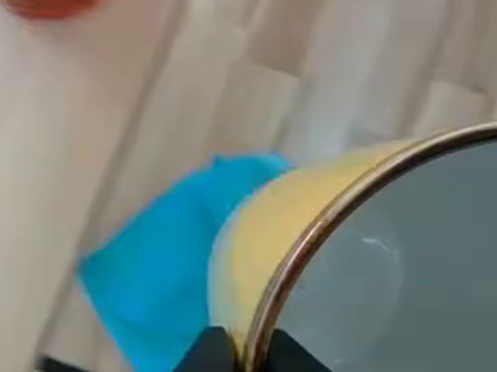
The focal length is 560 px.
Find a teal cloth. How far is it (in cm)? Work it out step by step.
Pixel: (142, 273)
Edge pixels: (111, 336), (255, 156)
Span in the image = sqrt((255 - 111)^2 + (336 - 156)^2) = 231 px
Actual span ≈ 14.6 cm
Depth = focal length * actual span / span in the image = 560 * 14.6 / 231 = 35.4 cm
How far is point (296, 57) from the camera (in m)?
0.370
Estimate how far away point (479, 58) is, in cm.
36.5
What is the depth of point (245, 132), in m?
0.366
